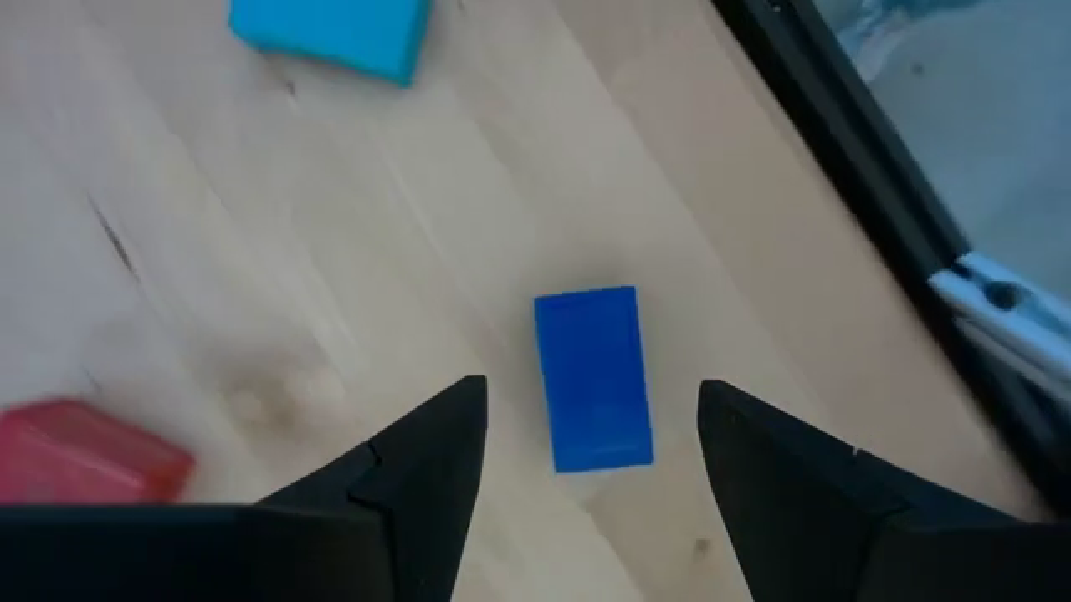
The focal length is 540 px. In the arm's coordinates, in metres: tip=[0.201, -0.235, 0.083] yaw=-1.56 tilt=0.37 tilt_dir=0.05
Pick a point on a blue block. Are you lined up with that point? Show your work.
Blue block: pixel (593, 377)
Spot straight below the gripper: (575, 366)
Error right in the image ≈ 0.006 m
Error up in the image ≈ -0.003 m
Image right, in the arm's axes = (cos(yaw), sin(yaw)) = (cos(-1.56), sin(-1.56)) = (0.011, -1.000)
Image up, in the arm's axes = (-sin(yaw), cos(yaw)) = (1.000, 0.011)
Move = error right * image right + error up * image up = 0.006 * (0.011, -1.000) + (-0.003) * (1.000, 0.011) = (-0.003, -0.006) m
New position = tip + move = (0.201, -0.235) + (-0.003, -0.006) = (0.198, -0.241) m
Distance to move = sqrt((-0.003)^2 + (-0.006)^2) = 0.007 m
Lined up (within 0.02 m)? 0.007 < 0.02, so yes
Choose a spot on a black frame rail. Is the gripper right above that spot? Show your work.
Black frame rail: pixel (871, 184)
Spot straight below the gripper: (575, 366)
Error right in the image ≈ 0.107 m
Error up in the image ≈ 0.065 m
Image right, in the arm's axes = (cos(yaw), sin(yaw)) = (cos(-1.56), sin(-1.56)) = (0.011, -1.000)
Image up, in the arm's axes = (-sin(yaw), cos(yaw)) = (1.000, 0.011)
Move = error right * image right + error up * image up = 0.107 * (0.011, -1.000) + 0.065 * (1.000, 0.011) = (0.066, -0.106) m
New position = tip + move = (0.201, -0.235) + (0.066, -0.106) = (0.267, -0.341) m
Distance to move = sqrt(0.066^2 + (-0.106)^2) = 0.125 m
Lined up (within 0.02 m)? 0.125 >= 0.02, so no
